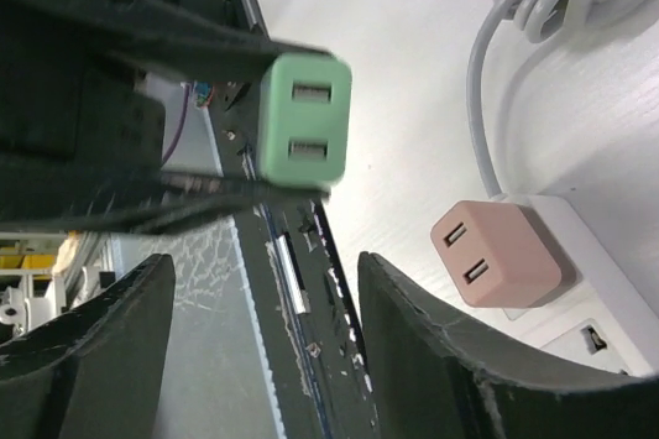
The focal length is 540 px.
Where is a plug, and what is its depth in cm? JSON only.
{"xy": [306, 83], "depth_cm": 16.4}
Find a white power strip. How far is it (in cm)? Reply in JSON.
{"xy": [601, 304], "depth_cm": 20.9}
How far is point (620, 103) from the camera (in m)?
0.24
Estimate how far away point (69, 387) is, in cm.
7.2
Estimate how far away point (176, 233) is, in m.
0.23
